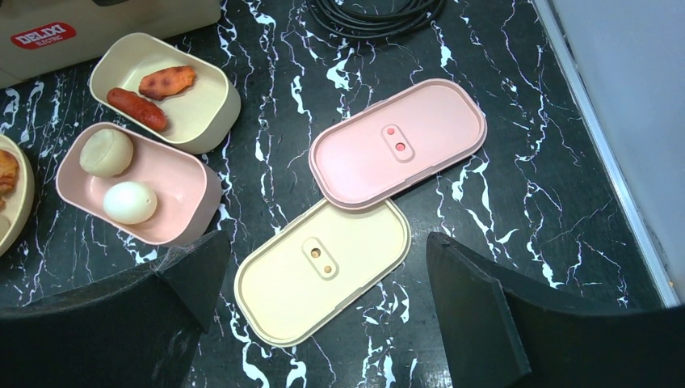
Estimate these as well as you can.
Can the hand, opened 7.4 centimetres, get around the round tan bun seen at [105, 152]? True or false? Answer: True
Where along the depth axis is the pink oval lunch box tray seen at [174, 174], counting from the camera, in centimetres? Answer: 41.3 centimetres or so.
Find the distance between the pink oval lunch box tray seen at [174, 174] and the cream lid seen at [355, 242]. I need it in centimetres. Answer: Estimated: 23.3 centimetres.
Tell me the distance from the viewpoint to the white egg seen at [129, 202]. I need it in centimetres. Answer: Somewhere near 36.7 centimetres.
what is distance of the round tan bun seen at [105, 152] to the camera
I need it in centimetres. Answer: Roughly 38.8 centimetres.
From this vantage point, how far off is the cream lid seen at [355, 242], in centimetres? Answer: 35.6 centimetres from the camera.
